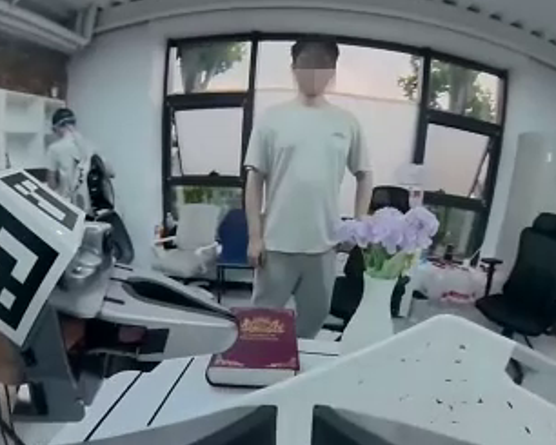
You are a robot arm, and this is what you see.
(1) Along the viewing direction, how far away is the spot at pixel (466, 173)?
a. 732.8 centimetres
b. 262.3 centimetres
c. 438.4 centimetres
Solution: b. 262.3 centimetres
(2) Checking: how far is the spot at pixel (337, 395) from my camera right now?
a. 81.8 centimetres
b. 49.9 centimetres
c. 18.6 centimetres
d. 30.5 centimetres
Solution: c. 18.6 centimetres
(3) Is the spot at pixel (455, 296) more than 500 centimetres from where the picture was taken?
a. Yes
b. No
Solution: b. No
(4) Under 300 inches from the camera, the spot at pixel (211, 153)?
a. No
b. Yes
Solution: b. Yes
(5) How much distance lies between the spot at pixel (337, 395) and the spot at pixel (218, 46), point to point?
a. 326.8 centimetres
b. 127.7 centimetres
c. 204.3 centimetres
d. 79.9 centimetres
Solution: a. 326.8 centimetres
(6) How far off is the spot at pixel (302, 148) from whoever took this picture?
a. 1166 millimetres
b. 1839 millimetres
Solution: a. 1166 millimetres
